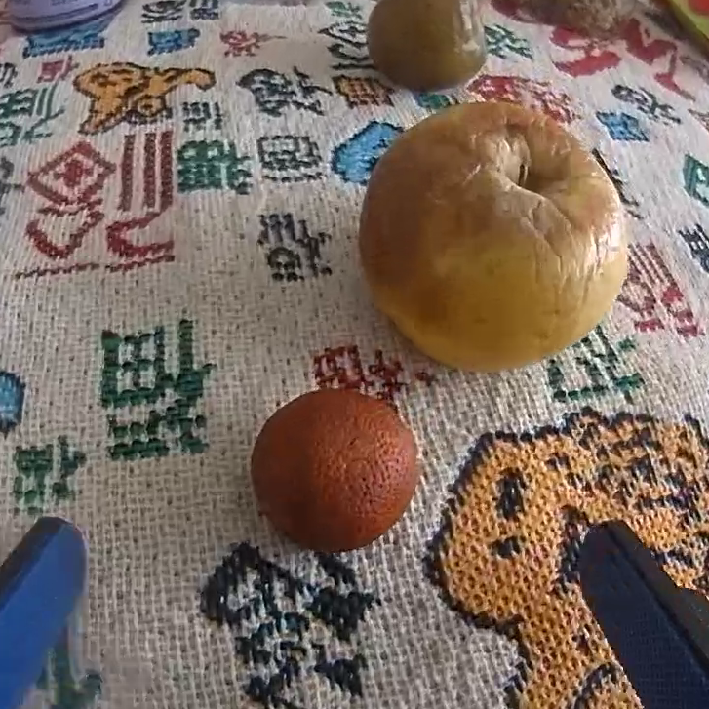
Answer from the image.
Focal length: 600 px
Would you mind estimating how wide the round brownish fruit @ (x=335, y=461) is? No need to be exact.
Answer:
31 mm
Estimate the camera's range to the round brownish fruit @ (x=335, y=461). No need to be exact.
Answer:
106 mm
